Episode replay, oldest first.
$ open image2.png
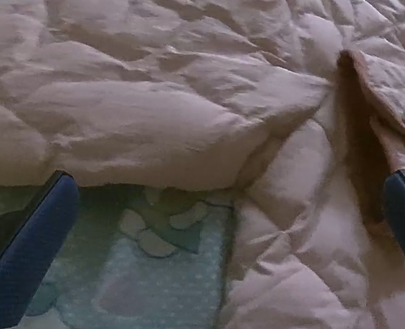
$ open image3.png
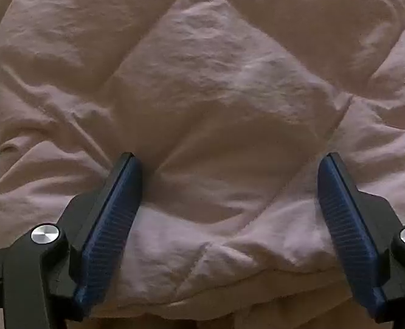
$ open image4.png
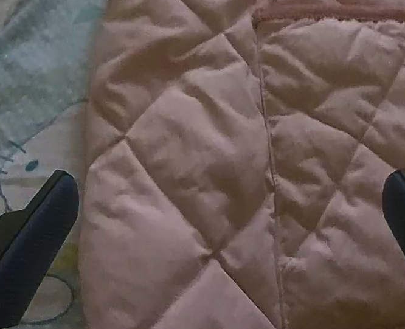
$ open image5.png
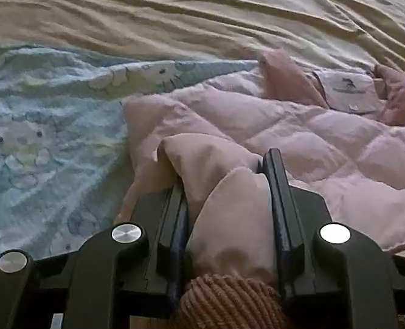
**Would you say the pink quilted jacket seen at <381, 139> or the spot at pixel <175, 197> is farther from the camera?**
pink quilted jacket seen at <381, 139>

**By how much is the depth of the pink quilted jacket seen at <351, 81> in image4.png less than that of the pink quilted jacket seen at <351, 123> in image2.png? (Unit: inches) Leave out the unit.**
3.6

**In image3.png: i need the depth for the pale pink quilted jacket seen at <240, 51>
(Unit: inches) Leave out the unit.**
4.7

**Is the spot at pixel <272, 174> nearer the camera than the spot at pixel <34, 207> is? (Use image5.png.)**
yes

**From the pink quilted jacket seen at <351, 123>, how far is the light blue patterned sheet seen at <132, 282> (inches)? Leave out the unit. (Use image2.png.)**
7.1

